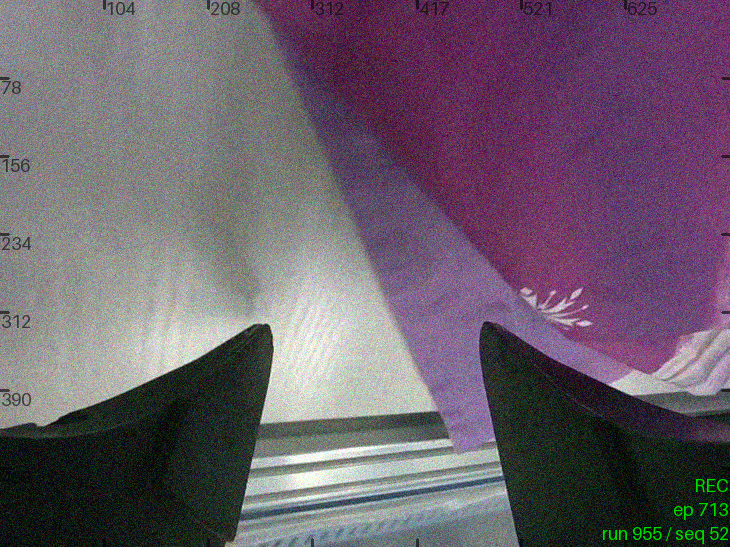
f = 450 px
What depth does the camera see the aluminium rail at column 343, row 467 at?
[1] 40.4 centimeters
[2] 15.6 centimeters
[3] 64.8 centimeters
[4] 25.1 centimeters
4
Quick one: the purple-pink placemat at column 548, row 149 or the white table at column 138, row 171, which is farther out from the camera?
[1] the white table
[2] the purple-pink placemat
2
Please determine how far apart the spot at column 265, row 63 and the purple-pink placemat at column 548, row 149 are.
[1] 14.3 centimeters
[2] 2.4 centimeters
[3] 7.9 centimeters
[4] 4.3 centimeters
3
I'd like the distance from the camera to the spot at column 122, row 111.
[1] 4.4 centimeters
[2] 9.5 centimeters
2
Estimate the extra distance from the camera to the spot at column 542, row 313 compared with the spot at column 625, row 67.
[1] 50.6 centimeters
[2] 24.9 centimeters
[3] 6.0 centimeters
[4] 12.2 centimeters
3
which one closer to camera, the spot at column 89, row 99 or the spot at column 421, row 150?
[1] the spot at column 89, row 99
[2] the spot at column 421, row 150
1
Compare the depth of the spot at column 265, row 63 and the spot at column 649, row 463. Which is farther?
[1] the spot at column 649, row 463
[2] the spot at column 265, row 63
2
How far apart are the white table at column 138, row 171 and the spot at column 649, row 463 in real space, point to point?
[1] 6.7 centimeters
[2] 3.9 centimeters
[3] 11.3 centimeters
3
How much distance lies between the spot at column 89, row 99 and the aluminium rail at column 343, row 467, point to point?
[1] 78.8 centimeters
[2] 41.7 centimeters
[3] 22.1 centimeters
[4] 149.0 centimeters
3
